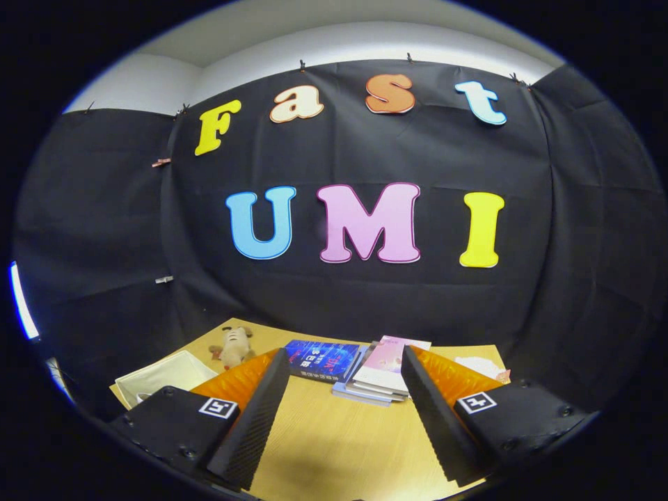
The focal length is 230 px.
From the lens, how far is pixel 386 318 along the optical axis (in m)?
0.814

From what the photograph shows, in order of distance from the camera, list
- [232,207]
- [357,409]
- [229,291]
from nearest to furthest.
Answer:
[357,409], [232,207], [229,291]

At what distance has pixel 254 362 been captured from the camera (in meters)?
0.118

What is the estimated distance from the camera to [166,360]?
1.340 feet

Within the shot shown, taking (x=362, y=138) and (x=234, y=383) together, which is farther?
(x=362, y=138)

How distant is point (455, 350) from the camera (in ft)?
2.126

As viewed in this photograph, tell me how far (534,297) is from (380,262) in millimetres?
679

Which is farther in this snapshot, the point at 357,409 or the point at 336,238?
the point at 336,238

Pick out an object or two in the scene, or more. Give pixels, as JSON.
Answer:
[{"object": "table", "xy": [341, 444]}, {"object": "pale open box", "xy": [163, 379]}]

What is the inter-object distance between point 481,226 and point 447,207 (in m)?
0.151

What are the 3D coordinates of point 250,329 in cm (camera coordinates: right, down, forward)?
(-37.6, 39.9, 91.7)

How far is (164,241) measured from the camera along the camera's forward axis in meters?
1.027

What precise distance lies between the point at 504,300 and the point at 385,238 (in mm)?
555

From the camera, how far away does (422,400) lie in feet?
0.283

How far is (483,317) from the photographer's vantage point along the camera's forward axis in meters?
0.711

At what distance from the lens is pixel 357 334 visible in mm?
857

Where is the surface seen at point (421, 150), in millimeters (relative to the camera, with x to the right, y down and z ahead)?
(304, -412, 698)

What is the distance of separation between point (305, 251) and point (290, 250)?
6.6cm
